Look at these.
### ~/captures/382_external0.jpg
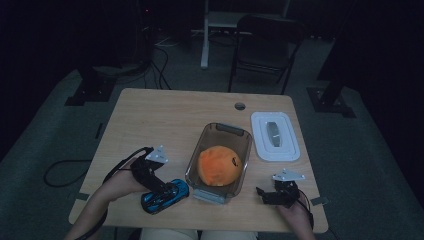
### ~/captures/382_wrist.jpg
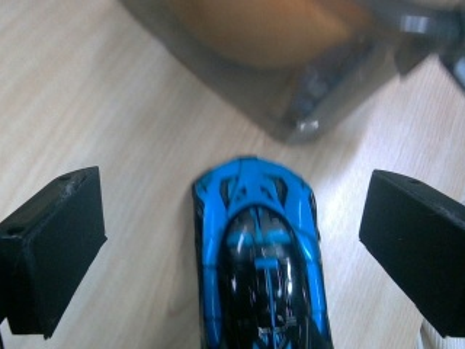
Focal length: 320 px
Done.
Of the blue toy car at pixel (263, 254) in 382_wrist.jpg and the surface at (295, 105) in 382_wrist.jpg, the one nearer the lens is the blue toy car at pixel (263, 254) in 382_wrist.jpg.
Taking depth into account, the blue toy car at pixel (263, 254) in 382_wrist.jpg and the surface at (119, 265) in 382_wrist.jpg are 3.3 in apart.
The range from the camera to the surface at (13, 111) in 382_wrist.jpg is 7.8 in.
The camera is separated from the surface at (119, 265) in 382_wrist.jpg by 7.0 in.
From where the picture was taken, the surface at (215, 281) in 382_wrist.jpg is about 6.3 in away.
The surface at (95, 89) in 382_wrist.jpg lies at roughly 8.2 in from the camera.
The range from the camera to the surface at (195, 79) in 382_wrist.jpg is 8.6 in.
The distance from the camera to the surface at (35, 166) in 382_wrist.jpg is 7.4 in.
